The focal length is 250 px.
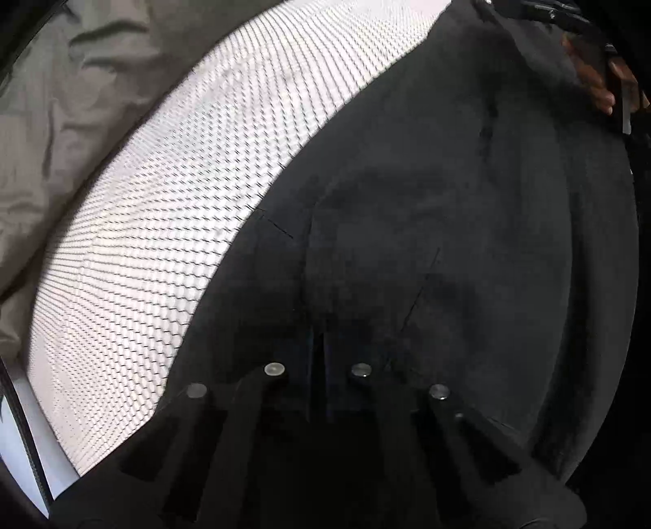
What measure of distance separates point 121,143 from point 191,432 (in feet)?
1.394

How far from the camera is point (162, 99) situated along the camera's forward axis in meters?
0.279

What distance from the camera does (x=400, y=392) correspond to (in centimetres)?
7.3

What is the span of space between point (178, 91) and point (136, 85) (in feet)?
0.246

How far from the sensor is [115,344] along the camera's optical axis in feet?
0.560

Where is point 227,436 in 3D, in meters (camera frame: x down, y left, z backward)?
(0.045, 0.023, -0.050)

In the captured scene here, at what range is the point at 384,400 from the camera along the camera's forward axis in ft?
0.226

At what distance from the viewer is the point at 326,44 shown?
0.826 ft

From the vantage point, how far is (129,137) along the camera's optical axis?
0.902 ft

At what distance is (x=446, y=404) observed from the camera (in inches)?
2.47

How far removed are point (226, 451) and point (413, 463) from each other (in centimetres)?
4.5

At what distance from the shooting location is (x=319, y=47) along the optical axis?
251 millimetres

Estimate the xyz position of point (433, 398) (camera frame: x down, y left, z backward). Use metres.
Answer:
(0.044, -0.037, -0.066)

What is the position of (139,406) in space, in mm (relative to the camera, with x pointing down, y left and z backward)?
(130, 159, -154)

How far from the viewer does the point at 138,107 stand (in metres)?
0.257
